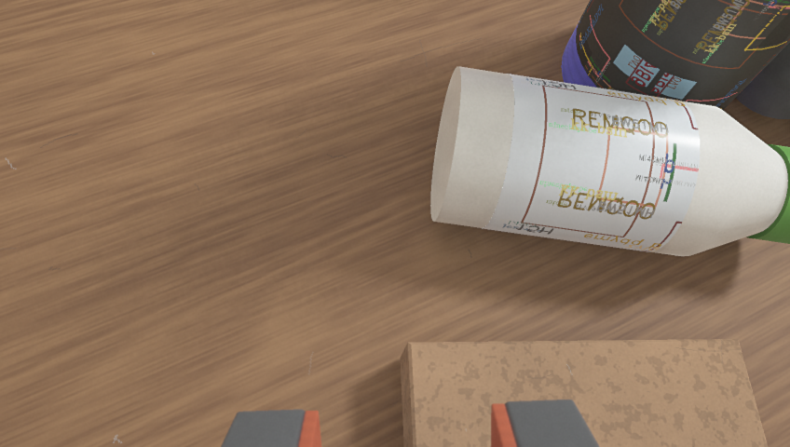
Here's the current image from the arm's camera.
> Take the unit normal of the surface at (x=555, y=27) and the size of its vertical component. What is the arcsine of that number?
90°
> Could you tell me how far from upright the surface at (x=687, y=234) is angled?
17°
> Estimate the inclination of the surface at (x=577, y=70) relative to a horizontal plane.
90°
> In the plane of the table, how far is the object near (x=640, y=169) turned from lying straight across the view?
6°
